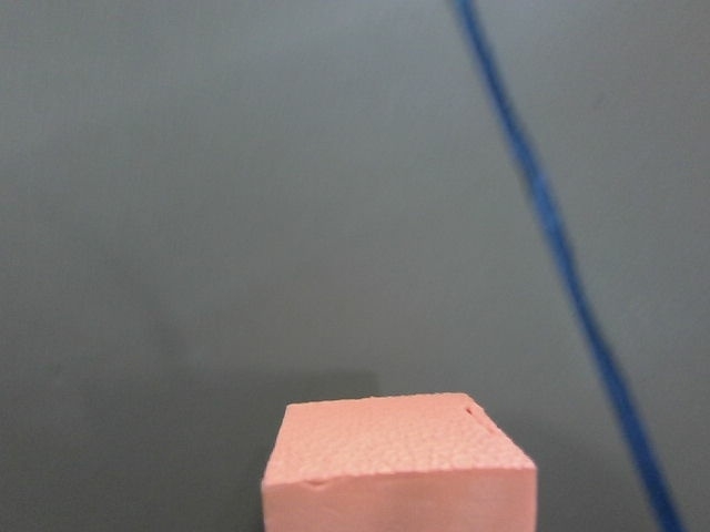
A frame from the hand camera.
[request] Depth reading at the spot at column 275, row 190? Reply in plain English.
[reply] I'd estimate 8.2 inches.
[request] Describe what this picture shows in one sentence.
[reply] A salmon-pink foam-like block sits at the bottom edge of the view on a plain grey surface, with a thin blue line running down the right side.
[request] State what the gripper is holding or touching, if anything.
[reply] No gripper fingers are visible, so I can't tell whether it is holding or touching anything.
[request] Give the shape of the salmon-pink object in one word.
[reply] Blocky
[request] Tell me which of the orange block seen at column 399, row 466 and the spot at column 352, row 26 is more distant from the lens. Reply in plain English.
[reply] The spot at column 352, row 26 is the farther one.
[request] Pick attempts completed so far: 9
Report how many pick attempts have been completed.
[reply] 9 pick attempts
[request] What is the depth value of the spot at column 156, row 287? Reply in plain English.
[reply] About 7.9 inches.
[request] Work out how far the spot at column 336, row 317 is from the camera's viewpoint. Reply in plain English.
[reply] Somewhere near 8.2 inches.
